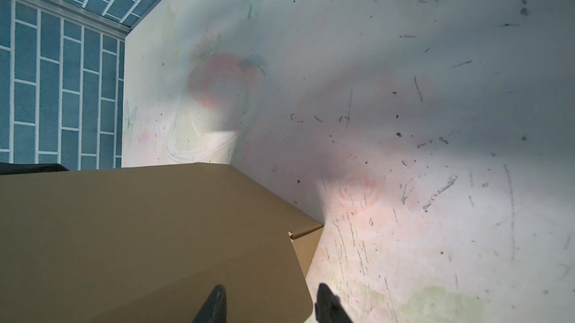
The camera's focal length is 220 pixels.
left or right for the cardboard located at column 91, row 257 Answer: Aligning the TCP with the cardboard requires a shift to the left.
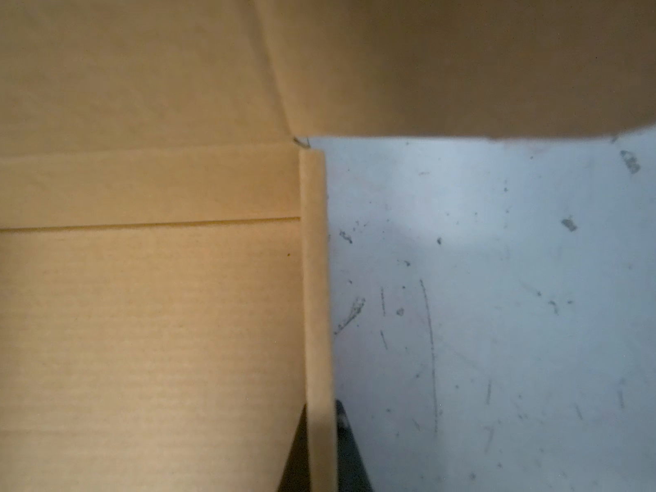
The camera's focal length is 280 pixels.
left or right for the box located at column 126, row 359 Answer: Aligning the TCP with the box requires a shift to the left.
